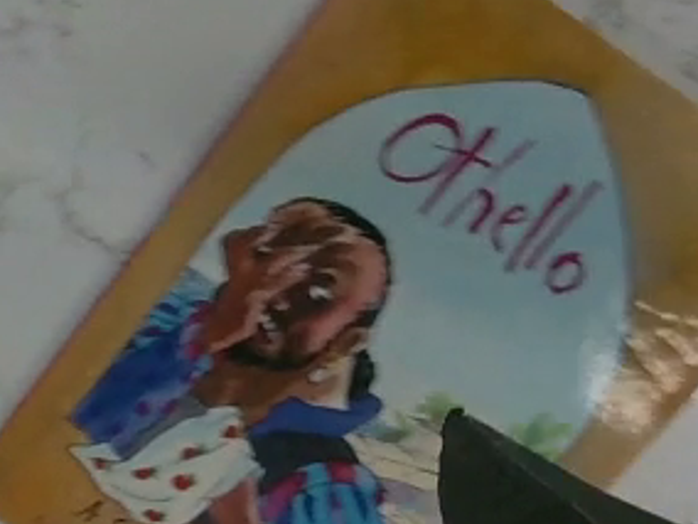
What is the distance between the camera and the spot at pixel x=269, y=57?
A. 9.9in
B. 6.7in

A.

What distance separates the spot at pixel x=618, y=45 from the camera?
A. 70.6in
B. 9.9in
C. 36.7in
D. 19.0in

B.

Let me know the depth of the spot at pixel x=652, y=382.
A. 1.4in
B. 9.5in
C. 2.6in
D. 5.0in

B.

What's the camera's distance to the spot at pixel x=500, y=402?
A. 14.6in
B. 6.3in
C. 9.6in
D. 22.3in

C.

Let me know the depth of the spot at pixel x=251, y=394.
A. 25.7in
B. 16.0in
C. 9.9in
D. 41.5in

C.

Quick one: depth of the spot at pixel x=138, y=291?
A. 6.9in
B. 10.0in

B.

